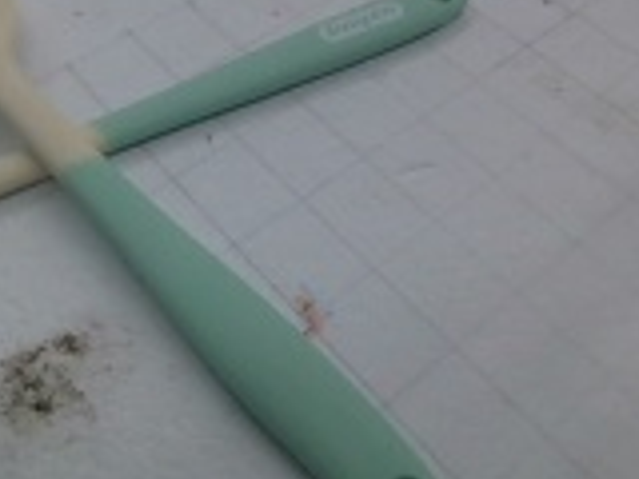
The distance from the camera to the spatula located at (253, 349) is 169mm.
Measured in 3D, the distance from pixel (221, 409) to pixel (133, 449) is 18mm.
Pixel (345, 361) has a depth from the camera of 177mm.
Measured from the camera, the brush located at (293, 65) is 213mm away.
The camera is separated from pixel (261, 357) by 168mm.
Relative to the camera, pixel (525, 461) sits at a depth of 169mm.
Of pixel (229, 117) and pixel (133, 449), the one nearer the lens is pixel (133, 449).
